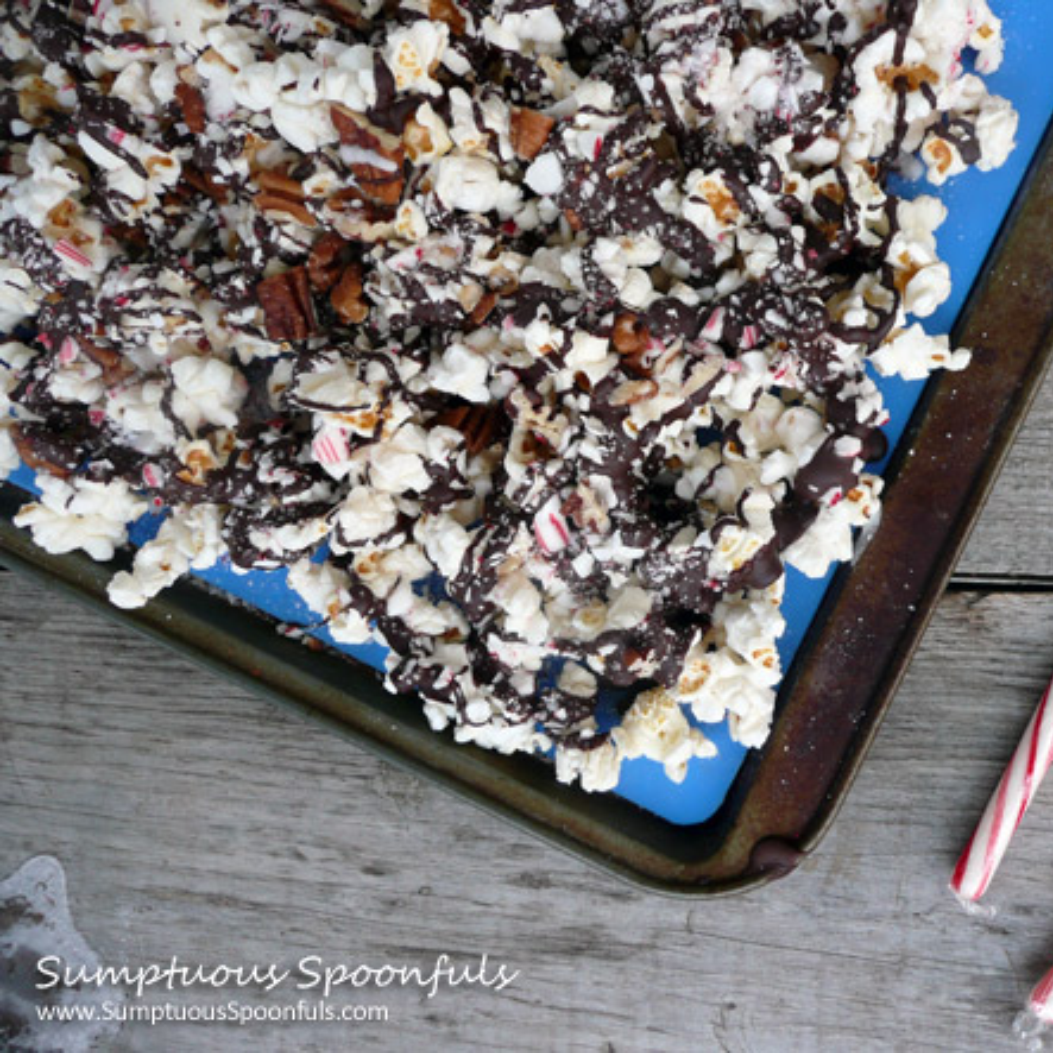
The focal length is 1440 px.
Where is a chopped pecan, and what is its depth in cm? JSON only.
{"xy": [376, 146], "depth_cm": 28.2}
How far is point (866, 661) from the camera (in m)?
0.321
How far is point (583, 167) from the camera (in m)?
0.281
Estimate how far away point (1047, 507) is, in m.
0.335
